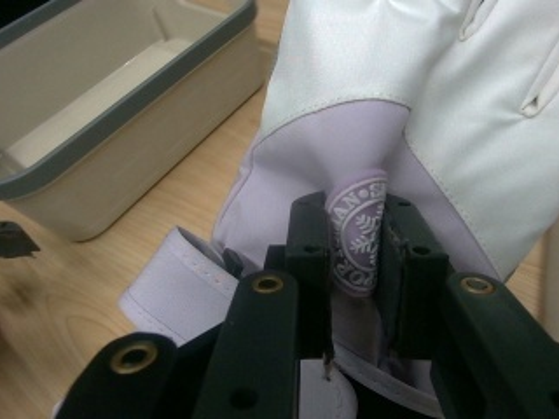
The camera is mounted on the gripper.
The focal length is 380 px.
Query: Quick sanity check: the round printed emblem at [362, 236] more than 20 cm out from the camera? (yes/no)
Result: no
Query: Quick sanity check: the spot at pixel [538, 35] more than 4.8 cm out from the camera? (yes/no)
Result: yes
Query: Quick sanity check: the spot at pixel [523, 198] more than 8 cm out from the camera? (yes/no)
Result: yes
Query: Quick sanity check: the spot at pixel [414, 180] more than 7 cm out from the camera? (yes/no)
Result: yes
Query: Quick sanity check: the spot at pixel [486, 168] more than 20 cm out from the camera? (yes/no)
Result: no
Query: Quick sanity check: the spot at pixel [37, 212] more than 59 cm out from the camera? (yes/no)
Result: no
